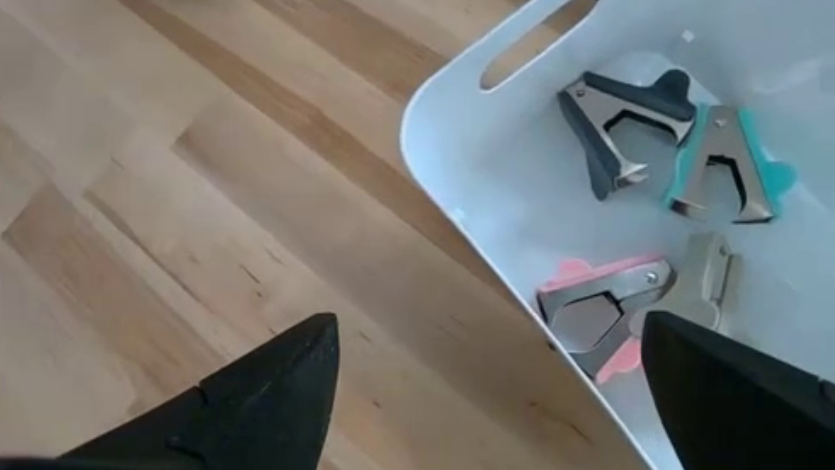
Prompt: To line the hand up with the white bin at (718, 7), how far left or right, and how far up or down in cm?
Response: 9.1 to the right / 6.4 up

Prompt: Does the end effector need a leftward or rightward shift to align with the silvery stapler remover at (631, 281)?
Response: right

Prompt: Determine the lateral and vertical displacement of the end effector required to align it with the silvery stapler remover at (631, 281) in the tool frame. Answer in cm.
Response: 6.2 to the right / 3.7 down

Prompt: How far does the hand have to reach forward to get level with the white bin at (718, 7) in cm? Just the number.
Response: 12.7

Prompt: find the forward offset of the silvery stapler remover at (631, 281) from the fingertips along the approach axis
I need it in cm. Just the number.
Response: 10.0

